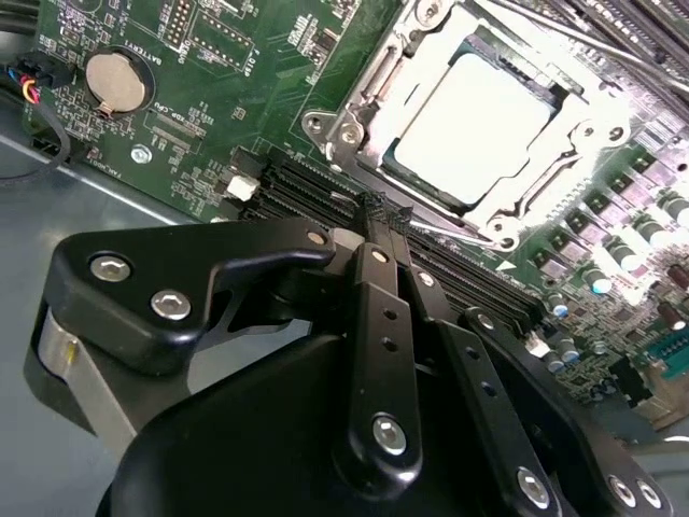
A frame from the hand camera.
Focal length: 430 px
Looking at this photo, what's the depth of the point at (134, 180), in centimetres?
17.3 cm.

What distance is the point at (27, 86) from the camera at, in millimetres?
133 mm.

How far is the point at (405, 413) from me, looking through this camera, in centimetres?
6.8 cm.

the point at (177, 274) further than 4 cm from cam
Yep.

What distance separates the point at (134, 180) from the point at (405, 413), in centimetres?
15.2 cm.

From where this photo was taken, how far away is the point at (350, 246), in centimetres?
13.1 cm.

